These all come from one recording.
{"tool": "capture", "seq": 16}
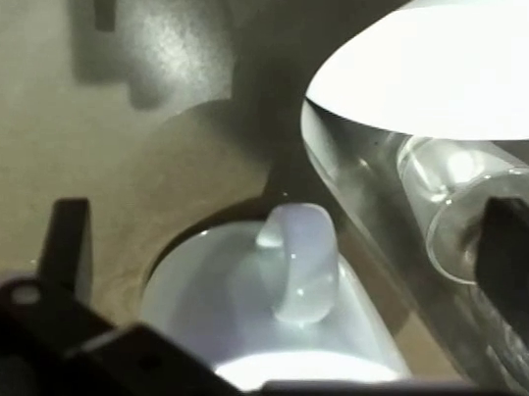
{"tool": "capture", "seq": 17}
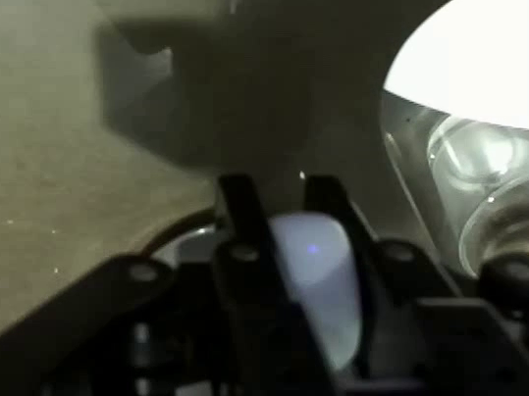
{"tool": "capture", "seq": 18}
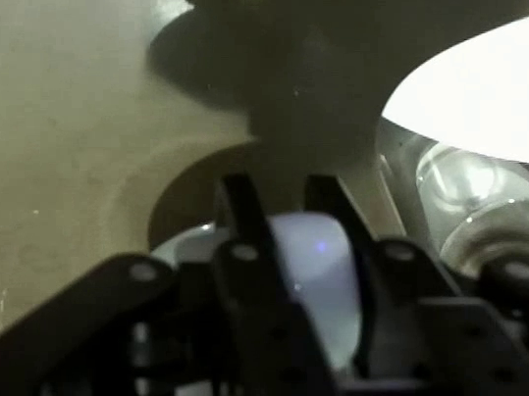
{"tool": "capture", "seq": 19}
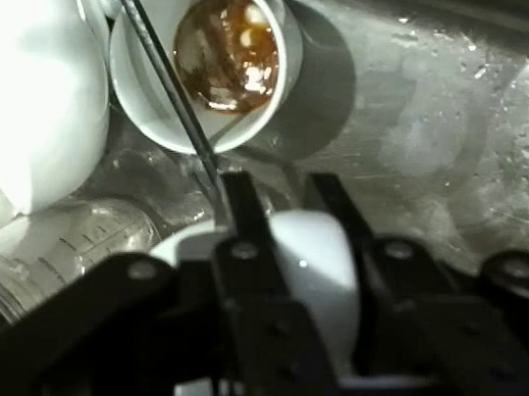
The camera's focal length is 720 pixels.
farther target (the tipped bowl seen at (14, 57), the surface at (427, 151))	the surface at (427, 151)
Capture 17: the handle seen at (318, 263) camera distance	14 cm
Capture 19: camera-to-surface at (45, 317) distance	11 cm
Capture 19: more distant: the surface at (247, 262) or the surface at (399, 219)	the surface at (399, 219)
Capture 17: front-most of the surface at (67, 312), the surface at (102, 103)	the surface at (67, 312)
